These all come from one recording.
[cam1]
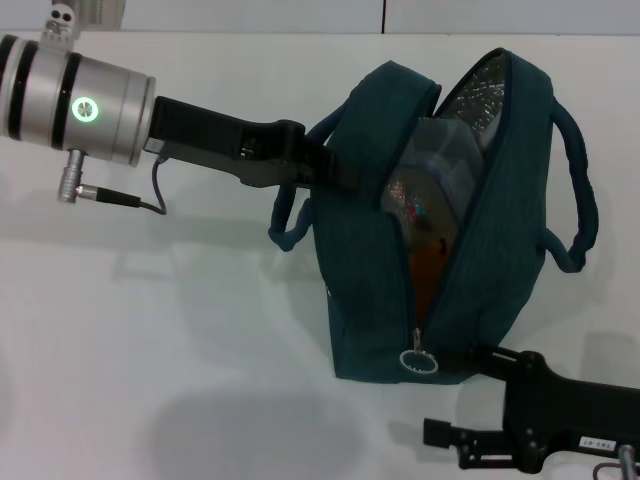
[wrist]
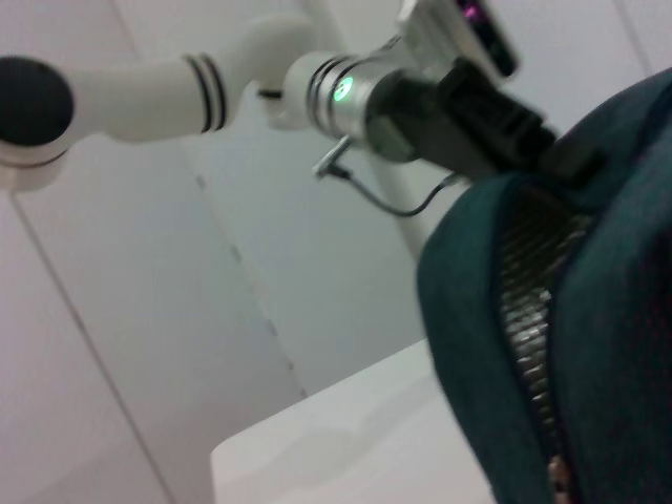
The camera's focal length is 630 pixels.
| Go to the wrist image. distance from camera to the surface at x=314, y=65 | 44 centimeters |
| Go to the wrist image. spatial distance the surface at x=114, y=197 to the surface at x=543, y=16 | 101 centimeters |
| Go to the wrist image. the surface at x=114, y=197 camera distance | 142 centimeters |
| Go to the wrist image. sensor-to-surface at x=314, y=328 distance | 150 centimeters |
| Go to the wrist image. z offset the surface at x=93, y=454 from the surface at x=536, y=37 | 69 centimeters |
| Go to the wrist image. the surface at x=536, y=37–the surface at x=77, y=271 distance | 109 centimeters |
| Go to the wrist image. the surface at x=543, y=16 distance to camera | 76 centimeters |
